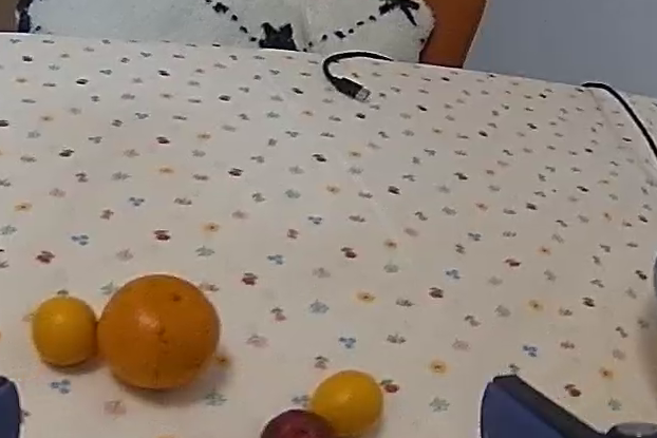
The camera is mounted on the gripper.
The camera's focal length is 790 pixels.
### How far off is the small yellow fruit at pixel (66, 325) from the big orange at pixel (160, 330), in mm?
~36 millimeters

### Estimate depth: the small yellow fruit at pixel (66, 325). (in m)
Depth: 0.273 meters.

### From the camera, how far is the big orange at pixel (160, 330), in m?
It's roughly 0.264 meters from the lens.

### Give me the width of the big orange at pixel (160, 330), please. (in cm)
It's about 4.3 centimeters across.

